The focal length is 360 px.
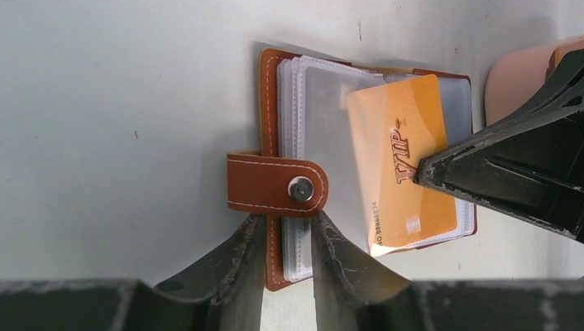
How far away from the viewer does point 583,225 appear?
0.554ft

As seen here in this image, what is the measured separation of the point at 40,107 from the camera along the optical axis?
102 mm

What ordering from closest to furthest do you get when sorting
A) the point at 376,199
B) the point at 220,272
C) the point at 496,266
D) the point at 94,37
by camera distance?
the point at 220,272 → the point at 94,37 → the point at 376,199 → the point at 496,266

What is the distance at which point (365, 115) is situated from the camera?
0.552ft

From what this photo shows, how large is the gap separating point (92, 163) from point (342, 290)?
3.46 inches

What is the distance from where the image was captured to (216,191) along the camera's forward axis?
13.9 centimetres

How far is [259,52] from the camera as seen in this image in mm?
149

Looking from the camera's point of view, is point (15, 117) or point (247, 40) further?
point (247, 40)

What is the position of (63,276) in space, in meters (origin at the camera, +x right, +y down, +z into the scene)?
(-0.070, 0.034, 0.107)

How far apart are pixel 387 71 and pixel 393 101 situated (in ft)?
0.080

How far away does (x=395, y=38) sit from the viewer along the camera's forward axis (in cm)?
20.8

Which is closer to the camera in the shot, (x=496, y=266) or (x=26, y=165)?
(x=26, y=165)

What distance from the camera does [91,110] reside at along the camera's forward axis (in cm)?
11.1

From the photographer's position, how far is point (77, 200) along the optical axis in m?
0.109

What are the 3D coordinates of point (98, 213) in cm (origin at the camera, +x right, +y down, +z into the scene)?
(-6.2, 1.5, 11.3)

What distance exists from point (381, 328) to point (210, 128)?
107mm

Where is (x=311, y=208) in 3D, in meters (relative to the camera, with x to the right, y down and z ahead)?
(0.007, 0.016, 0.132)

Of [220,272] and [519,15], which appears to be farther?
[519,15]

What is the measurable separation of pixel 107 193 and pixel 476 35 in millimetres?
277

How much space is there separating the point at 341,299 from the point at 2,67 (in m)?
0.107

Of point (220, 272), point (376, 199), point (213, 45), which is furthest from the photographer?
point (376, 199)

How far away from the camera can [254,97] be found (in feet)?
0.487

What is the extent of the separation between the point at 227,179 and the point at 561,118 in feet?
0.547
